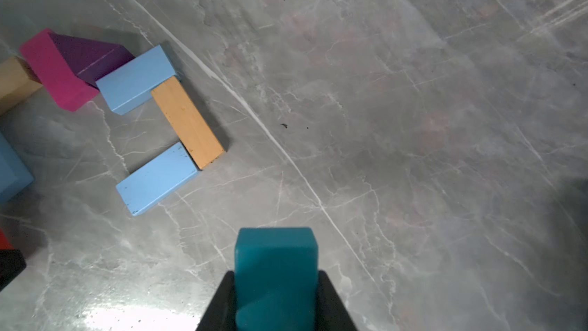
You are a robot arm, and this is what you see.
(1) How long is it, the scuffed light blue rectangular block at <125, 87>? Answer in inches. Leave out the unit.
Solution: 2.4
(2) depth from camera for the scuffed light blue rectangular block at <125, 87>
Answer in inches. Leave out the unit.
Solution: 7.8
